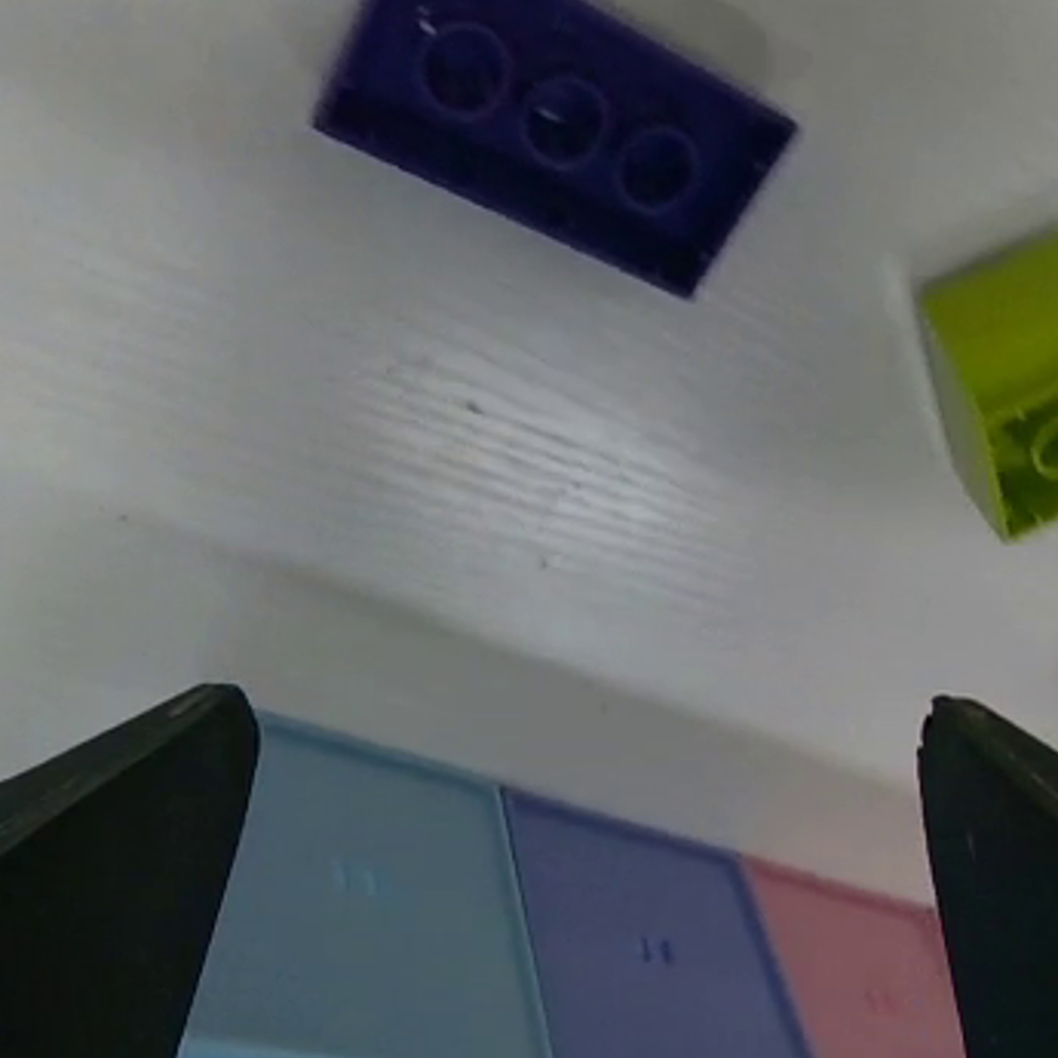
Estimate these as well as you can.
### Trimming a strip off just one side edge, which side, left or right, would you crop to cut out the yellow-green lego at <1031, 332> but keep the dark blue lego at <501, 87>?
(a) left
(b) right
b

### Project the centers of the dark blue lego at <501, 87> and the yellow-green lego at <1031, 332> onto the image's horizontal axis. Which end of the resulting interval, left or right, comes from the yellow-green lego at <1031, 332>?
(a) right
(b) left
a

### Which is safer from a crop that removes the bottom part of the photo, the yellow-green lego at <1031, 332> or the dark blue lego at <501, 87>?
(a) the yellow-green lego
(b) the dark blue lego
b

